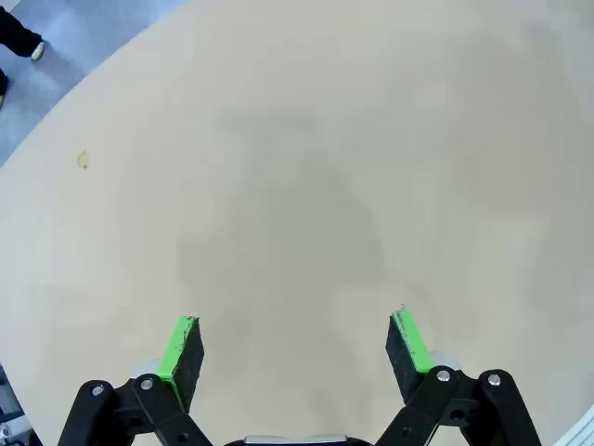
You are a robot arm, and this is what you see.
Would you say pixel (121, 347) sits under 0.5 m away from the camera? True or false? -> true
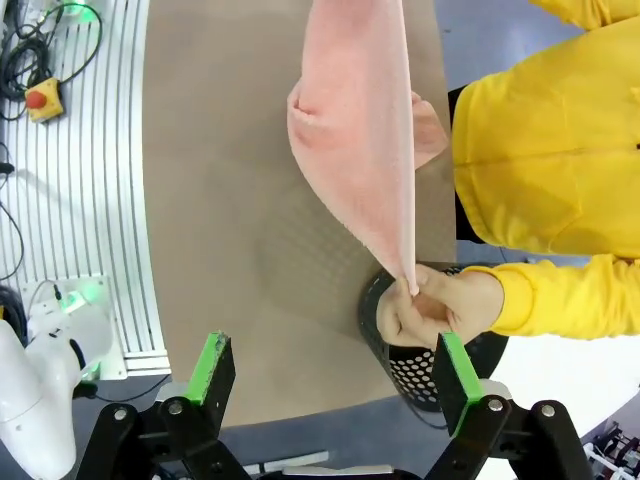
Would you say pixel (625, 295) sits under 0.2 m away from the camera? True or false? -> false
